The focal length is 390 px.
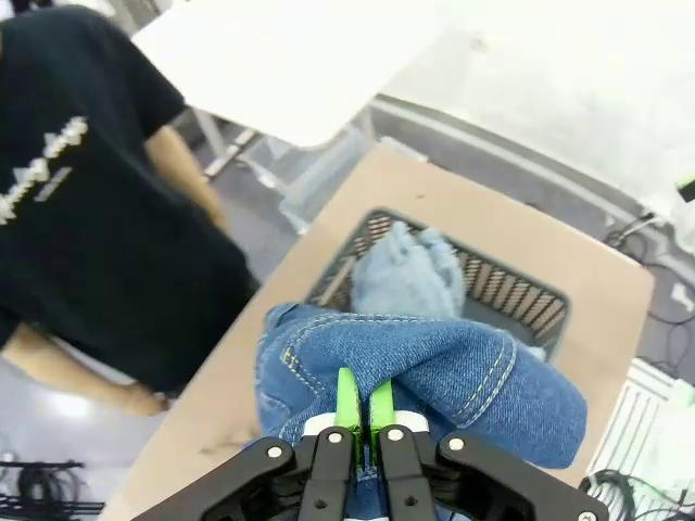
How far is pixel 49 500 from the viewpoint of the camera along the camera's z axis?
1.226 m

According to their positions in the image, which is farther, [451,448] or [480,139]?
[480,139]

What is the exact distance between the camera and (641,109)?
1.140 metres

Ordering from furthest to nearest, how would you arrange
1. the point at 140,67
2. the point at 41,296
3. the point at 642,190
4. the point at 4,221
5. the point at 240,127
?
the point at 240,127, the point at 642,190, the point at 140,67, the point at 41,296, the point at 4,221

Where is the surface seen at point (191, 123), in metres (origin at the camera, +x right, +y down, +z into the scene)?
(-0.919, -0.825, 2.138)

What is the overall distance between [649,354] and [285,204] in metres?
1.668

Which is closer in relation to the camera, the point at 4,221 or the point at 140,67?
the point at 4,221

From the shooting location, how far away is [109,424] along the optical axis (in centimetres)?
141.6

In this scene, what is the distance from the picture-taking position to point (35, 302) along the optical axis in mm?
402

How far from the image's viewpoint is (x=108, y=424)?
1.417 meters

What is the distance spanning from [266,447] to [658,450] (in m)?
0.823

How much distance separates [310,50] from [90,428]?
5.763 ft

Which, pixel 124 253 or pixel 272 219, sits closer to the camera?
pixel 124 253

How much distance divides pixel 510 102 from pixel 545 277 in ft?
4.257

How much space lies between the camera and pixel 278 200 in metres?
1.857

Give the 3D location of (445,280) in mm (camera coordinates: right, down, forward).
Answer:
(121, 23, 472)

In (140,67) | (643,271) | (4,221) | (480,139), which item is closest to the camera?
(4,221)

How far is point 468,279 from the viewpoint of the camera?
54.7 centimetres

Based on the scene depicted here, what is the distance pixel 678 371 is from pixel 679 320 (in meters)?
0.230

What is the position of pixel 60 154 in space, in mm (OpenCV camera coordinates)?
(-336, -126, 367)

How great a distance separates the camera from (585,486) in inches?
20.58

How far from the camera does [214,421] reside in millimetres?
556

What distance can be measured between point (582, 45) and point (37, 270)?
1664 millimetres
